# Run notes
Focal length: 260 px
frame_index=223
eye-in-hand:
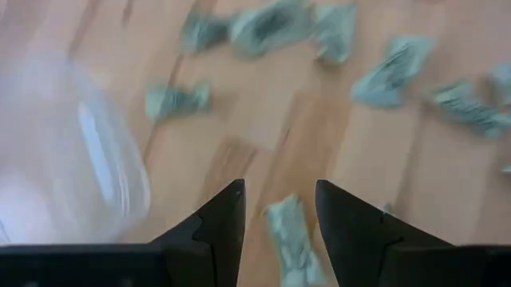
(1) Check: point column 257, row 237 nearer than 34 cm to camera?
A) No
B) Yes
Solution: B
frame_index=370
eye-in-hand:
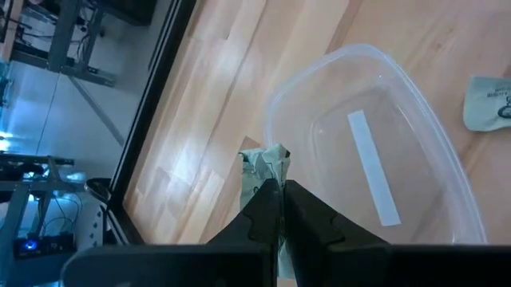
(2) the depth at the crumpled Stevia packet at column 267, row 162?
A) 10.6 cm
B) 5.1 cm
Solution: A
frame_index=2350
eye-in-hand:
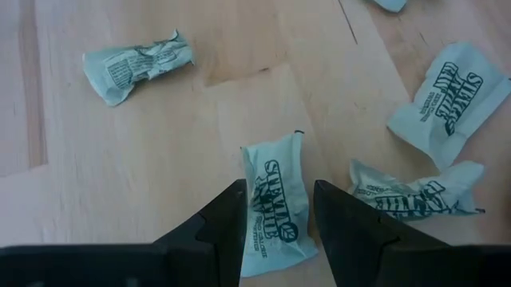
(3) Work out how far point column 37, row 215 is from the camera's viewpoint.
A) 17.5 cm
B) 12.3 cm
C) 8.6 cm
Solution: B
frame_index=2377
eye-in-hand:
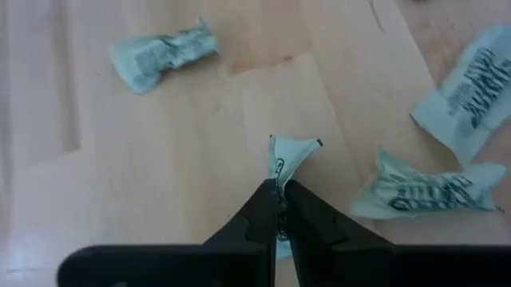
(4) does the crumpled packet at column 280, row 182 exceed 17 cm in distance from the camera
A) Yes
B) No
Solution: B
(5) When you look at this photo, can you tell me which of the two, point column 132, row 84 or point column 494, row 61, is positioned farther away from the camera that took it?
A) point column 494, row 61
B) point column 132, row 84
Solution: B
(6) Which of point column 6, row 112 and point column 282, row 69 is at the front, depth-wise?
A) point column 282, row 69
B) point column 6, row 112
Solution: A
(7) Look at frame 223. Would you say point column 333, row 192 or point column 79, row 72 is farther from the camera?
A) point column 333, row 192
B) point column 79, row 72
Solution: B
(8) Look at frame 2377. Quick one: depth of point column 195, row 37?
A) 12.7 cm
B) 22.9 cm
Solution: A
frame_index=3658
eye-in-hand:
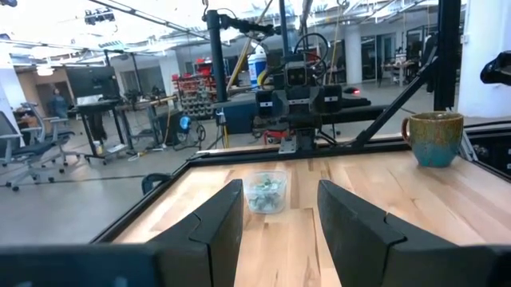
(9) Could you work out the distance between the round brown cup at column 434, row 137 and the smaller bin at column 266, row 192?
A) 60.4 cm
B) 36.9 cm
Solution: B
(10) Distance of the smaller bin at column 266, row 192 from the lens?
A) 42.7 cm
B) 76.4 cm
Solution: A
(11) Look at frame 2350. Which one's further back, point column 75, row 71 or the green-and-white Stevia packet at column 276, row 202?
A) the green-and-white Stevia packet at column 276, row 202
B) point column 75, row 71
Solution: B
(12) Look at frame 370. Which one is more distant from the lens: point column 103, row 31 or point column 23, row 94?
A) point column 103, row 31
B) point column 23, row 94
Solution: B
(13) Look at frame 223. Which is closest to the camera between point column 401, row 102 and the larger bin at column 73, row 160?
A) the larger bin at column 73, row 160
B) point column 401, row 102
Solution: B
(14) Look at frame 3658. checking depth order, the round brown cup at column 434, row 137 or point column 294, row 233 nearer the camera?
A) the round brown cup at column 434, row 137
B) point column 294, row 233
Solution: B
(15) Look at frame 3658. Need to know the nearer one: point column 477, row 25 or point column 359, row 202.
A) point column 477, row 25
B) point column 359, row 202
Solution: B
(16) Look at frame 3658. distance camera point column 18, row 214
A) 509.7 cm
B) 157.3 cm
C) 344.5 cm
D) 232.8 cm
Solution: D
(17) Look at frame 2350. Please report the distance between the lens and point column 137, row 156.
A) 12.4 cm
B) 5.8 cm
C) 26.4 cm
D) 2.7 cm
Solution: A
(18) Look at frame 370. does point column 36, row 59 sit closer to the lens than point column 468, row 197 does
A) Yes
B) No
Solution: B
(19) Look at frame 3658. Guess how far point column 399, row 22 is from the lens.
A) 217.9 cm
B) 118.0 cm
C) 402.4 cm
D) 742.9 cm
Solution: C
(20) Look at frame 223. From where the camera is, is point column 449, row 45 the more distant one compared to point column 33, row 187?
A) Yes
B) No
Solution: B
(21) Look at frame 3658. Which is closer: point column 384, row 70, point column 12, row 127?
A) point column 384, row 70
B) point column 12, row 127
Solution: B
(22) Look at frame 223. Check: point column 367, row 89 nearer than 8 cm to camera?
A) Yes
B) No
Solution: B
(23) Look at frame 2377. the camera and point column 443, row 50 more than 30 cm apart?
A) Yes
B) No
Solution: B
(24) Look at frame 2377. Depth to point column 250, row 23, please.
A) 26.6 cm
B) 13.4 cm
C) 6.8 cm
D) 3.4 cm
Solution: B
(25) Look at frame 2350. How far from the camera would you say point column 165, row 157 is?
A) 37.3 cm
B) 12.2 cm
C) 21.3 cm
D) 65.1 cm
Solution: B
